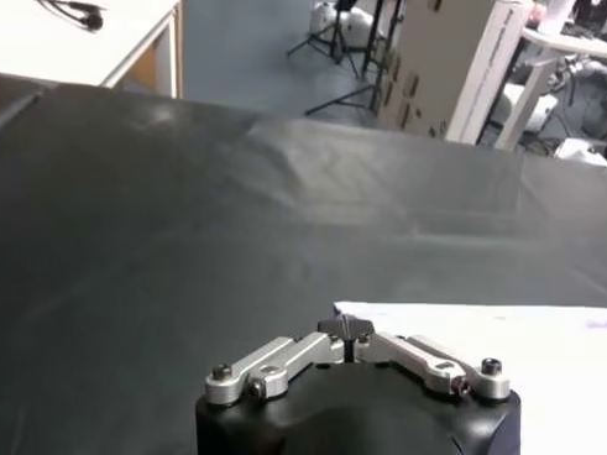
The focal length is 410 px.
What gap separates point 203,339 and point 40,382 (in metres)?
0.08

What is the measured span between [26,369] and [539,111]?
3.04 m

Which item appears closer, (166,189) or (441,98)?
(166,189)

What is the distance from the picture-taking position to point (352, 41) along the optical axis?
3395 mm

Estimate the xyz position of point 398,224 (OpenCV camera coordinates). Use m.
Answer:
(0.084, -0.003, 0.353)

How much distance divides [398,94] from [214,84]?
1315 mm

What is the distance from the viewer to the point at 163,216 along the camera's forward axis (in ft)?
1.03

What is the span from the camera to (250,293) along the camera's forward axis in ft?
0.89

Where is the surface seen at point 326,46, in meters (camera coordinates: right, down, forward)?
(0.204, -1.545, 3.464)

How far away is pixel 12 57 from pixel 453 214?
1.714 ft

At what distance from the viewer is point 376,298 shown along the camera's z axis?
11.16 inches

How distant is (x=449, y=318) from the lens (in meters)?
0.27

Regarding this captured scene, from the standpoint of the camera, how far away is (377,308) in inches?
10.75

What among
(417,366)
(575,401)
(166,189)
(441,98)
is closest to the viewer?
(417,366)

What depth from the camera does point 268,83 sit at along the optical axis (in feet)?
8.77

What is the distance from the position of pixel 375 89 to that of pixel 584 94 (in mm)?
2625

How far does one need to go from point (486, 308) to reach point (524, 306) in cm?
4.1

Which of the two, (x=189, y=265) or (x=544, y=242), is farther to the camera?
(x=544, y=242)

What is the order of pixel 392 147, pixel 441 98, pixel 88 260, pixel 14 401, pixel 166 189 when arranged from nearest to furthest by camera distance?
pixel 14 401 → pixel 88 260 → pixel 166 189 → pixel 392 147 → pixel 441 98

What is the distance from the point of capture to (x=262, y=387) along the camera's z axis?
0.15 meters

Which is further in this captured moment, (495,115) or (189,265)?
(495,115)

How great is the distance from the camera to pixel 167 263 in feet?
0.92

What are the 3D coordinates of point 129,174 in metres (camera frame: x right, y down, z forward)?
(-0.144, -0.044, 0.346)
